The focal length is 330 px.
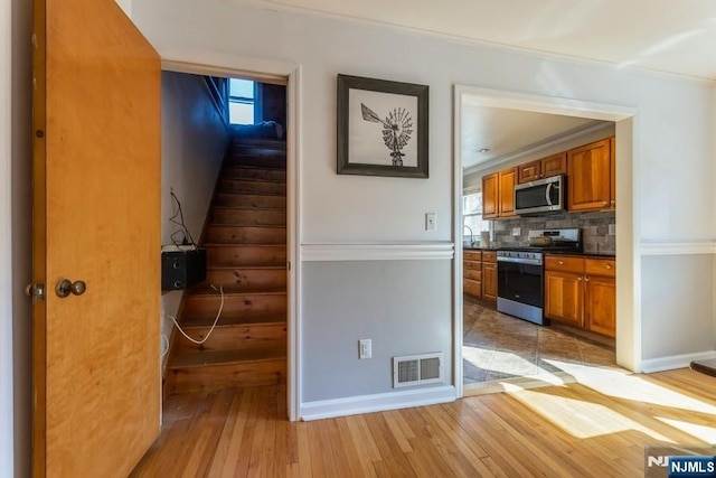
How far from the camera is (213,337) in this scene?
2.33 meters

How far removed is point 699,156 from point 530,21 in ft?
6.47

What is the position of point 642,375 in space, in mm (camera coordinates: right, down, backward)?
(2096, 1005, -2451)

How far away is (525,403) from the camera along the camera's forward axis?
6.73 ft

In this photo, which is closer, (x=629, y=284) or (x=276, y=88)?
(x=629, y=284)

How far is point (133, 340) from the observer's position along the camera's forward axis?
1447mm

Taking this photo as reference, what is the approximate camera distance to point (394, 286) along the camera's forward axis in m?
2.02

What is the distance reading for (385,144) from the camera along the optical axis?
6.50ft

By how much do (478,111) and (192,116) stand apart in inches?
104

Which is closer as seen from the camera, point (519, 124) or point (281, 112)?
point (519, 124)

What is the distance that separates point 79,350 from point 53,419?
21 cm

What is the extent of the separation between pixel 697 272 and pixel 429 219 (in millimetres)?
2387

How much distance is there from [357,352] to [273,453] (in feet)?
2.13

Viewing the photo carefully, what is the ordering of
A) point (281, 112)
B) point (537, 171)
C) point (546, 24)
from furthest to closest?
point (281, 112) → point (537, 171) → point (546, 24)

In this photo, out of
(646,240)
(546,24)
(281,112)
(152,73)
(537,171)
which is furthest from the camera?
(281,112)

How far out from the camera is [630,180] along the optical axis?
250cm

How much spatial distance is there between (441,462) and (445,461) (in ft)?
0.08

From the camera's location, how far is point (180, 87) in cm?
257

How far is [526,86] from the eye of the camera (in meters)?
2.22

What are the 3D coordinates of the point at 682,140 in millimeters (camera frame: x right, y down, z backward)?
(2555, -774, -2617)

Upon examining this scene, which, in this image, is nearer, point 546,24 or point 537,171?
point 546,24

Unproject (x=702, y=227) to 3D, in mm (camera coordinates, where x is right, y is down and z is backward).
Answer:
(2755, -90, -2666)

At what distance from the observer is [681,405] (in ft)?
6.61
